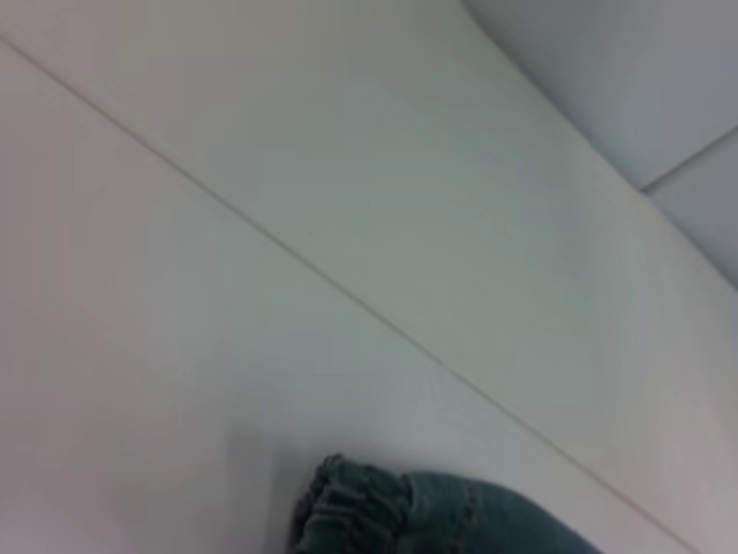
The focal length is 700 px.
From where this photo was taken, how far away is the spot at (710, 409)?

The spot at (710, 409) sits about 70.0 cm away.

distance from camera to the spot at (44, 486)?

Close to 21.3 cm.

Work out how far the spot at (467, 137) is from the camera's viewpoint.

Its depth is about 60.6 cm.

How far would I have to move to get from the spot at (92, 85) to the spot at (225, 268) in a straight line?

Just about 10.2 cm.

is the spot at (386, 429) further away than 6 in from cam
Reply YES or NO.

YES

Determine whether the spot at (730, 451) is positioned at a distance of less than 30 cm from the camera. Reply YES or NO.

NO

